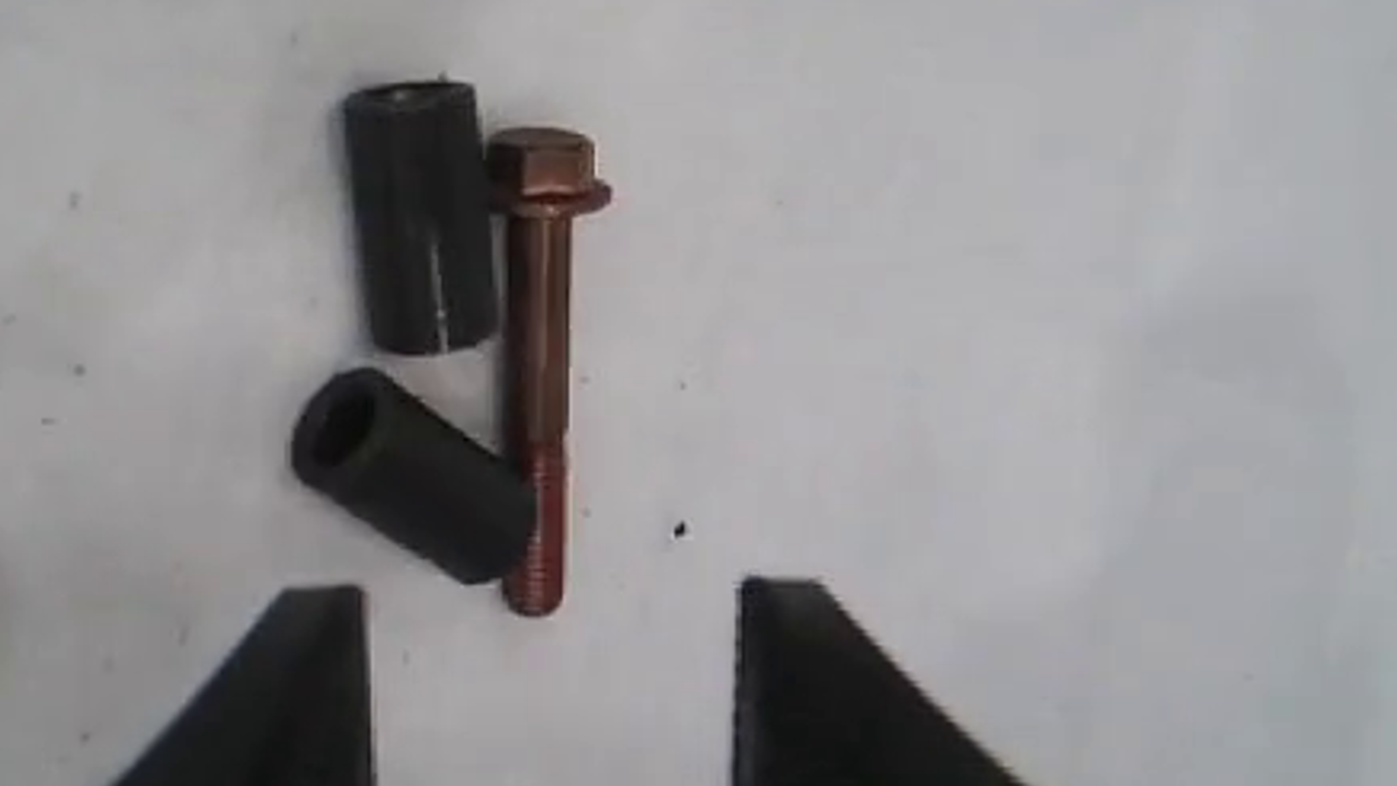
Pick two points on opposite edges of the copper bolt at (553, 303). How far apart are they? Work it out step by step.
True size ≈ 7.1 cm
Opposite edges: (548, 128), (562, 594)
Apparent size = √((562 − 548)² + (594 − 128)²) = 466 px
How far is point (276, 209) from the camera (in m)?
0.203
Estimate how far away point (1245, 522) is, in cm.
40.3
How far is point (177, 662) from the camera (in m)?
0.204
